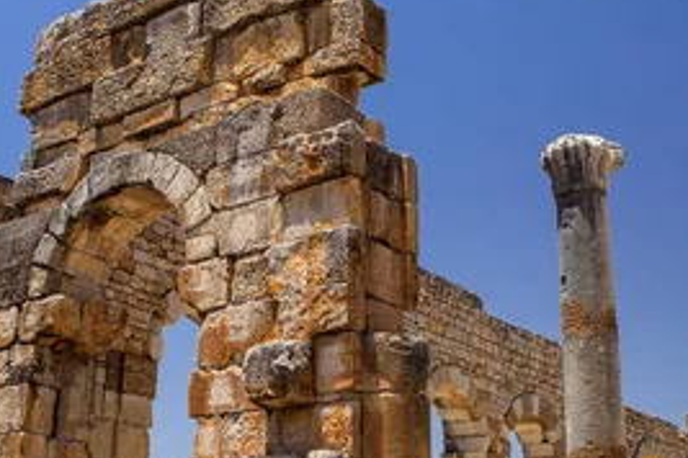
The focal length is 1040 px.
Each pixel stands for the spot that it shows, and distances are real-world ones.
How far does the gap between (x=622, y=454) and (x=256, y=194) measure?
7.32 meters

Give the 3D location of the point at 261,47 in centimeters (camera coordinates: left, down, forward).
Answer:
(64, -140, 800)

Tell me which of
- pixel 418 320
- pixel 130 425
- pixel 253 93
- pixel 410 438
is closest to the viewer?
pixel 410 438

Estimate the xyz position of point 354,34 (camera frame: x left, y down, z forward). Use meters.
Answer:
(-0.07, -1.39, 7.52)

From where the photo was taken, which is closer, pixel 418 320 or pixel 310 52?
pixel 310 52

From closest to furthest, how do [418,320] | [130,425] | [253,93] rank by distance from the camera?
[253,93]
[130,425]
[418,320]

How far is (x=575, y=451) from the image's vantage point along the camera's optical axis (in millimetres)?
13029

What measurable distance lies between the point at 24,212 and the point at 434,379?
8739mm

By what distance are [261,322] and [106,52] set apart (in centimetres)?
334

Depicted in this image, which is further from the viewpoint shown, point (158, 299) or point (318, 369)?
point (158, 299)

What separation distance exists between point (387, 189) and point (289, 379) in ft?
5.15

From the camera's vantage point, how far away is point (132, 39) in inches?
356

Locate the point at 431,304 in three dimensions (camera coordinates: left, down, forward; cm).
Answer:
(-136, 121, 1680)

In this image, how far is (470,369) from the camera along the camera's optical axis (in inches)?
688

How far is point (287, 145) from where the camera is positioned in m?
7.27

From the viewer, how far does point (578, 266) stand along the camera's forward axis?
13477 mm

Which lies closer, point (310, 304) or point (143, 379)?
point (310, 304)

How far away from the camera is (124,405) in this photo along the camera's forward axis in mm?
11399

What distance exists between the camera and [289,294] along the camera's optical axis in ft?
23.0

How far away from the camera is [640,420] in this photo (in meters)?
21.7

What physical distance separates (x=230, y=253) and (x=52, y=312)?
2013 mm

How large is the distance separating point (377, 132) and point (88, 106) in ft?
9.14

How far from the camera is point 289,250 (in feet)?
23.3
